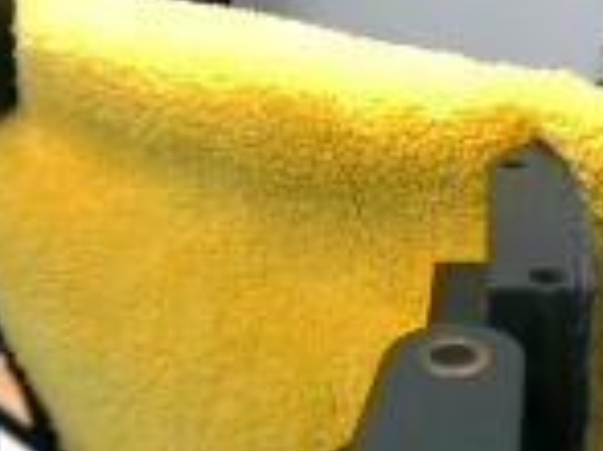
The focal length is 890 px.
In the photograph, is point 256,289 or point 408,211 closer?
point 408,211

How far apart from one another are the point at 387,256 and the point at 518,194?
0.032 m

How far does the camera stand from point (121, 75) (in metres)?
0.159

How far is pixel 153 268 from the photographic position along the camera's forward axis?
16.5cm

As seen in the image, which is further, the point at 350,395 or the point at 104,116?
the point at 104,116

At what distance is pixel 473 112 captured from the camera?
0.110 m

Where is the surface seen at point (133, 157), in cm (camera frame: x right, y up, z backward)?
(-2.7, 1.2, -16.1)

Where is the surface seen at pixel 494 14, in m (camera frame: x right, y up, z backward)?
(0.328, 0.363, -1.490)

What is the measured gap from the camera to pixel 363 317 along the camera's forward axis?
12.5 centimetres

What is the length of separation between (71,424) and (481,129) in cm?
12.3

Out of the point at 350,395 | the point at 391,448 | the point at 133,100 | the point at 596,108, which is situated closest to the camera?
the point at 391,448

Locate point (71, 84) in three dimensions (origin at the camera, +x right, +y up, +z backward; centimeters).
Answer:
(-3.9, 2.5, -16.9)

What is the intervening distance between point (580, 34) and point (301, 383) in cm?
136.1

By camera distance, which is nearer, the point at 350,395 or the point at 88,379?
the point at 350,395

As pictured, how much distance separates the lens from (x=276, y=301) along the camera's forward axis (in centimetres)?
14.0

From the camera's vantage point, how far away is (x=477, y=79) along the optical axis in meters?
0.114

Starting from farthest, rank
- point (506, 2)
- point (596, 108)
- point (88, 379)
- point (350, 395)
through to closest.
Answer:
point (506, 2)
point (88, 379)
point (350, 395)
point (596, 108)

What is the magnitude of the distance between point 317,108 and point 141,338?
0.072 meters

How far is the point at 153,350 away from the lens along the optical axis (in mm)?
173

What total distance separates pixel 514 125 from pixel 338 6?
168.1cm

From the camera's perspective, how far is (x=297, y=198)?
12.8cm

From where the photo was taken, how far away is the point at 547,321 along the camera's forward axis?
0.071m

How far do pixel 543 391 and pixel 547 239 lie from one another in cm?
1.4
